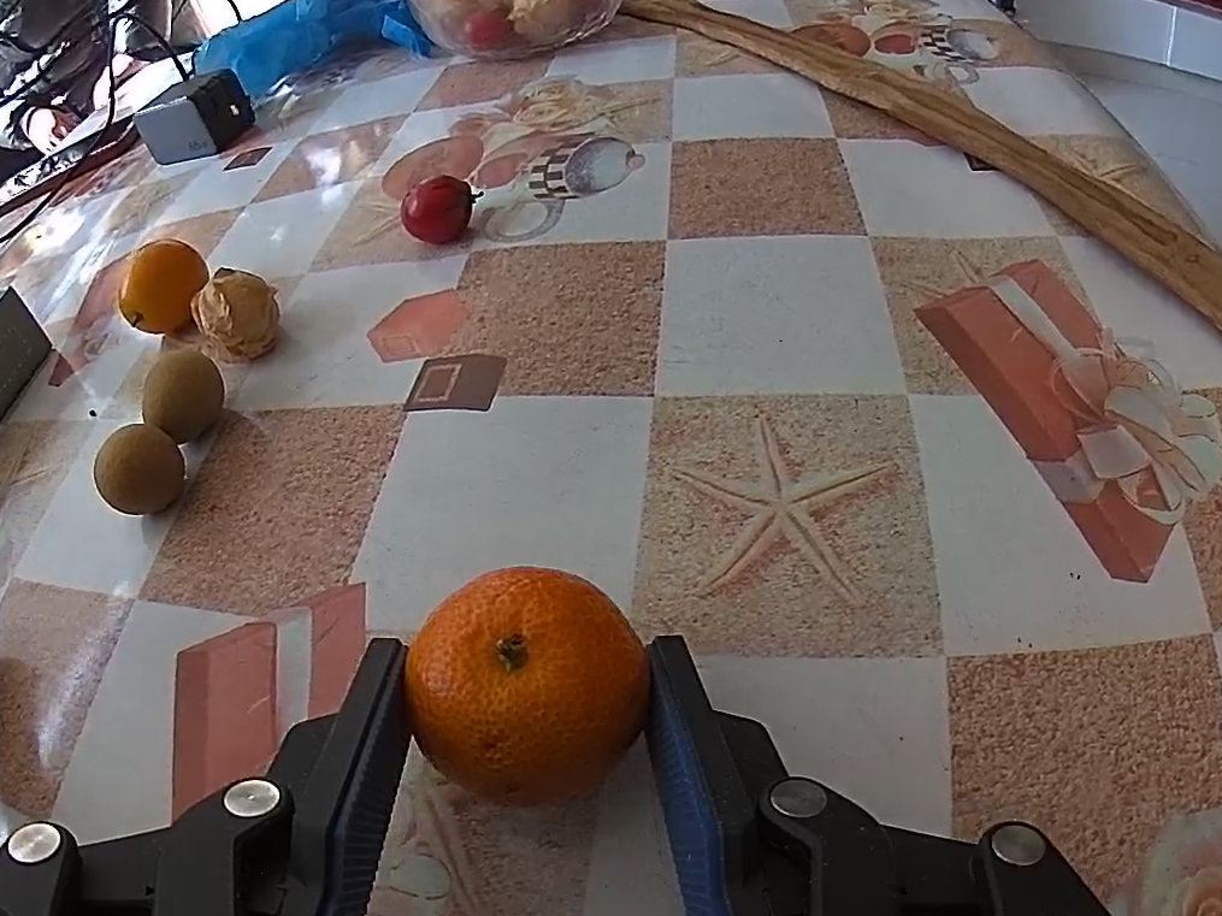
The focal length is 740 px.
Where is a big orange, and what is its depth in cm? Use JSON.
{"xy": [523, 667], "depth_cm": 9.9}
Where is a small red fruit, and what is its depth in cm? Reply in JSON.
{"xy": [436, 206], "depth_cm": 23.1}
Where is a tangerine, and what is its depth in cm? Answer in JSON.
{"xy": [161, 282], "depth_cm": 23.5}
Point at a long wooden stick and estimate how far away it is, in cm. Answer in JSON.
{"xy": [1105, 206], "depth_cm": 16.7}
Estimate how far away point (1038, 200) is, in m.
0.19
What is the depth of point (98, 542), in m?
0.19
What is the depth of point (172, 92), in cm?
36.9
